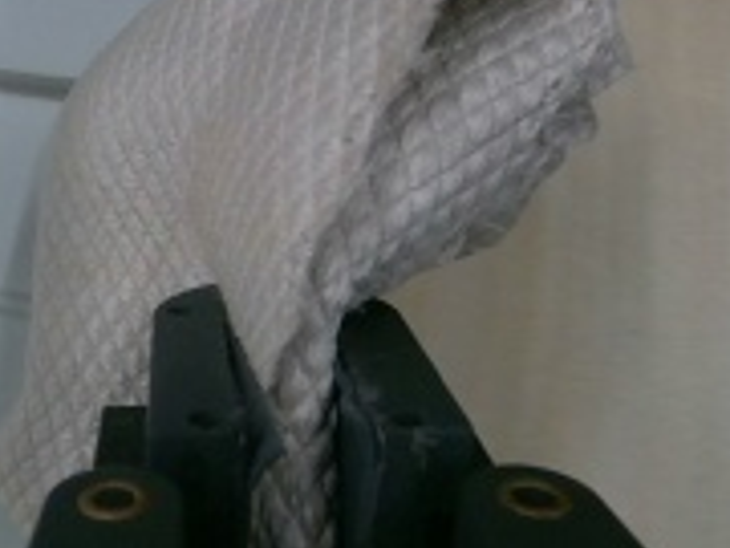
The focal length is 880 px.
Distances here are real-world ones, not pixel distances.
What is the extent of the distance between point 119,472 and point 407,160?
0.042m

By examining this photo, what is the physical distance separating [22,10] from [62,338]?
7.6cm

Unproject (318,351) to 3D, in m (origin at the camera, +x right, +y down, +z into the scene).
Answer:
(-0.005, 0.007, 0.083)

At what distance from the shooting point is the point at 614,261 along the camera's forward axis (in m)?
0.156

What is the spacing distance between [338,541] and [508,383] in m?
0.073

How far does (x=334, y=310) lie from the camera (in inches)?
3.40

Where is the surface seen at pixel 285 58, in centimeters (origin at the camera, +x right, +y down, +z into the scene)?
(-0.8, -2.2, 8.9)

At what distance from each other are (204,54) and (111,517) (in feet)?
0.182

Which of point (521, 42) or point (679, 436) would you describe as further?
point (679, 436)

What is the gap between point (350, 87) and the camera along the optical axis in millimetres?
84

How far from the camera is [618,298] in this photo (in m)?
0.154

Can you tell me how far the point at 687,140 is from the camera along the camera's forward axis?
163 mm

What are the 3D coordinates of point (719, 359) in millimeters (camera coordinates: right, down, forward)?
(55, 14, 151)

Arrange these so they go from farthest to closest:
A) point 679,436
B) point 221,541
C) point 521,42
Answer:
point 679,436
point 521,42
point 221,541

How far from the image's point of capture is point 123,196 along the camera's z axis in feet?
0.328

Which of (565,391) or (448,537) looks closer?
(448,537)

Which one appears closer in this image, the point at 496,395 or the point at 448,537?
the point at 448,537

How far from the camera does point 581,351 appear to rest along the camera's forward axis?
15.1 cm

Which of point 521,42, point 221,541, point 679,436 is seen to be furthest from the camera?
point 679,436

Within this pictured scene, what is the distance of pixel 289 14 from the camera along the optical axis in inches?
3.57

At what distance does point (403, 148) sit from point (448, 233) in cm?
1.2

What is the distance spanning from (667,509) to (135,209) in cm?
9.4

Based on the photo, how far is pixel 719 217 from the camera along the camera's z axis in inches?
6.24
